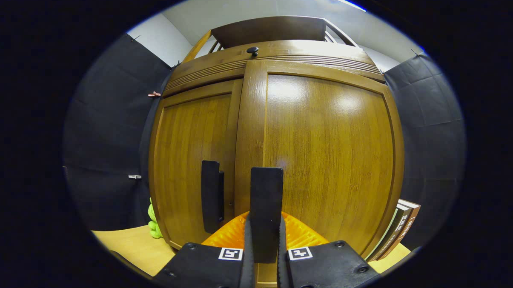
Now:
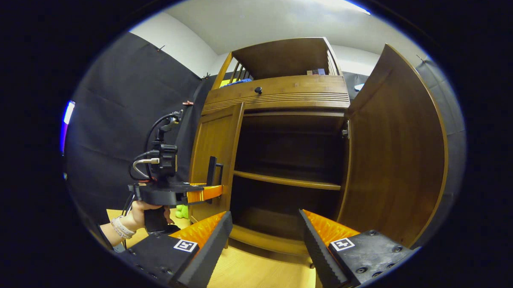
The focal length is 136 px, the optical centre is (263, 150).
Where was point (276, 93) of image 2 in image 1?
[277, 55]
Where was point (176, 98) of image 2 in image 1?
[141, 89]
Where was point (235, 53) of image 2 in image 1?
[215, 31]
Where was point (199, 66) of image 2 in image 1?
[170, 54]
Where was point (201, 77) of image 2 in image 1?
[171, 65]
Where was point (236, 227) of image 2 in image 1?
hidden
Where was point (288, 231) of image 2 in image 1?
hidden
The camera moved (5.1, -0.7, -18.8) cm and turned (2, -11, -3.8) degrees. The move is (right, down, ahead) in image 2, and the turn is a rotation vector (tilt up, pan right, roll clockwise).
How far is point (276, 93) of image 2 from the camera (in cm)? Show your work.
Same point in image 1: (277, 55)
Lens distortion: too large to triangulate
Depth by eye: about 40.3 cm
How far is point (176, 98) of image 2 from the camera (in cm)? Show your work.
Same point in image 1: (141, 89)
Lens distortion: too large to triangulate
Depth by eye: about 93.2 cm
